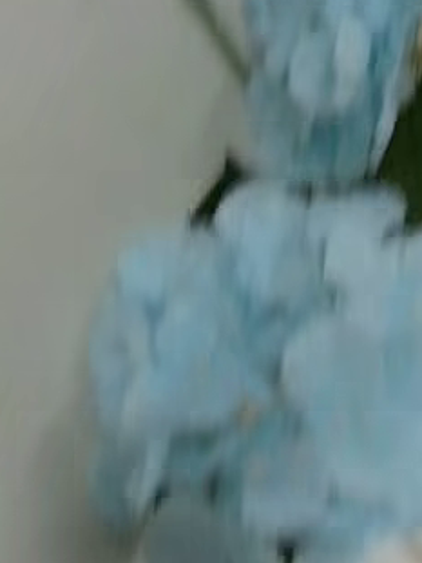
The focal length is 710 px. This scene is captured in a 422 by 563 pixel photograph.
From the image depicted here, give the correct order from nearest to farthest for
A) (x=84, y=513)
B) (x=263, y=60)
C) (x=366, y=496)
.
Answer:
(x=366, y=496), (x=84, y=513), (x=263, y=60)

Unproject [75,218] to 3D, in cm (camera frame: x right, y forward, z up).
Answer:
(-5.6, 29.4, 2.6)

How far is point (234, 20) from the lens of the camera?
1.189 feet

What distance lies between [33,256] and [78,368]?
48 mm

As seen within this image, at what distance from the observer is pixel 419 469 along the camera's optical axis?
21.2cm

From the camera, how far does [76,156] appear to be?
11.81 inches

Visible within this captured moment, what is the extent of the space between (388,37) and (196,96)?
0.290ft

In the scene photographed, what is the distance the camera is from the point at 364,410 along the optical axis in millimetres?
209

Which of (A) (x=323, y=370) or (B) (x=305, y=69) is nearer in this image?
(A) (x=323, y=370)

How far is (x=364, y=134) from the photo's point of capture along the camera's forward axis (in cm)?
31.0

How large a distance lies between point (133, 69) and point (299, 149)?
0.082 metres

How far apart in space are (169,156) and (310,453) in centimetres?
16.8

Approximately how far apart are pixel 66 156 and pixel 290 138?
9.9 cm

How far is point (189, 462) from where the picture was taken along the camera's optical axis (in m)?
0.229

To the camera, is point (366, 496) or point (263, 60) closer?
point (366, 496)

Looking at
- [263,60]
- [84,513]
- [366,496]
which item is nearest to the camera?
[366,496]

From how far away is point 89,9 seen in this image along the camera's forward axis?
317mm

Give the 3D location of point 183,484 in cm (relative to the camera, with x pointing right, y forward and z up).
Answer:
(-0.9, 23.0, -6.7)

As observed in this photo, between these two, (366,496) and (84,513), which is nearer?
(366,496)

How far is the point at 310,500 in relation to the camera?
0.205 metres

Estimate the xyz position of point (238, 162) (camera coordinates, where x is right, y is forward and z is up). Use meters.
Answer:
(0.012, 0.346, 0.056)

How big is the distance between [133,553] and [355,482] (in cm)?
11.9

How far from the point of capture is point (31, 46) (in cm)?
29.7
